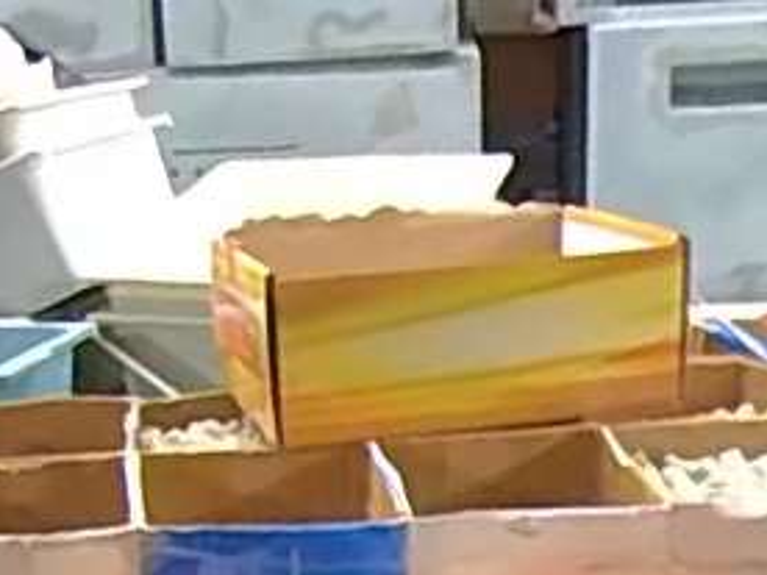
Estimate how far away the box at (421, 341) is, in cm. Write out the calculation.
Opposite edges: (216, 338), (688, 299)
Real span ~ 27.3 cm
Span in pixels = sqrt((688 - 216)**2 + (338 - 299)**2) = 474 px
Focal length ~ 1560 px
Depth = focal length * real span / span in pixels = 1560 * 27.3 / 474 = 89.8 cm
